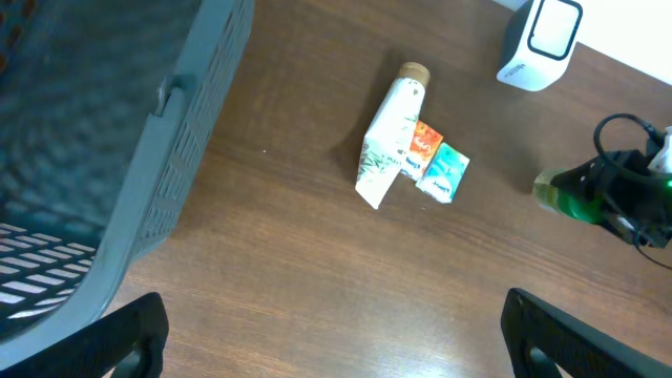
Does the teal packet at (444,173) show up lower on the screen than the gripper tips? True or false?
false
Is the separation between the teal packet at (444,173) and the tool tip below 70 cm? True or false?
true
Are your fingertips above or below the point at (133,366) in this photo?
above
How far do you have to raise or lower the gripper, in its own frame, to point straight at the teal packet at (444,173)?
down by 12.3 cm
